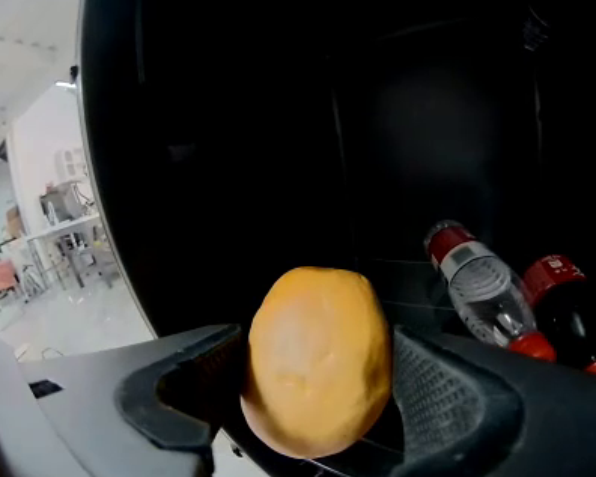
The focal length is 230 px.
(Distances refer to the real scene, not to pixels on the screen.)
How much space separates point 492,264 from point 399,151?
20.1 centimetres

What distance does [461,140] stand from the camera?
0.797 ft

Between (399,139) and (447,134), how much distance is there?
0.225ft

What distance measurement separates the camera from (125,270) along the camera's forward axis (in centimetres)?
13.8

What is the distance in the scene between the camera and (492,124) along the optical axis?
0.209m

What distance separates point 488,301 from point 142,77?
339 mm

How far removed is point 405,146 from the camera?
292 mm

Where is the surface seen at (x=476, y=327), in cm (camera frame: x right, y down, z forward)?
(16.3, 8.7, 17.2)

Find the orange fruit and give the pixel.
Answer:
(318,346)

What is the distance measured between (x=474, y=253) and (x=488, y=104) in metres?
0.195

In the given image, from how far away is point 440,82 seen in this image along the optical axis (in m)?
0.226

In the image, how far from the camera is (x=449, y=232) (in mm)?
253

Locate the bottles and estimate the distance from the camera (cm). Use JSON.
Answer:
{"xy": [486, 289], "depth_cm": 17.5}

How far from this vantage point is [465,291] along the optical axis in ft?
0.610

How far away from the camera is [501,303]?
15.9 centimetres

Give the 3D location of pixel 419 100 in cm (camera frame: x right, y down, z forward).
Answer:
(16.6, -18.8, 25.4)
